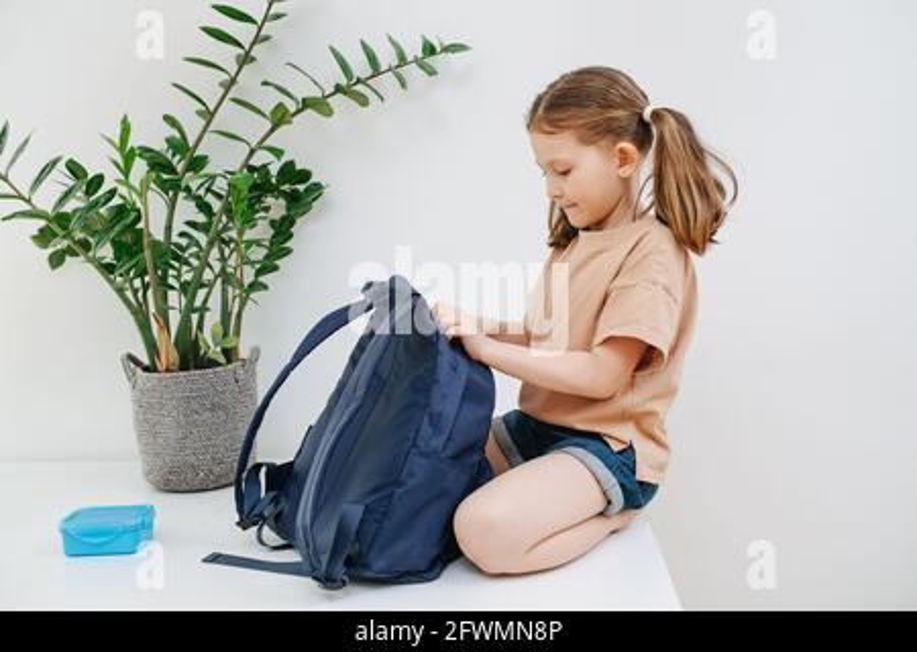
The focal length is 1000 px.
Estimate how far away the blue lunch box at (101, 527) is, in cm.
111.3
